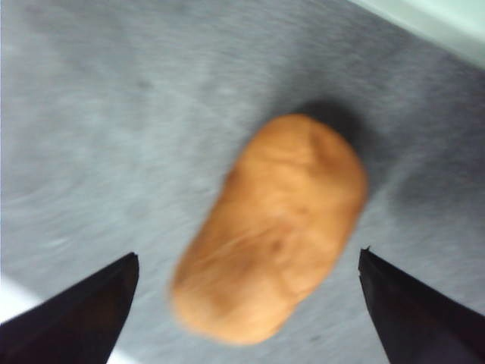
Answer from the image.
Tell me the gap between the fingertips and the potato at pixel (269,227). 1.6 cm
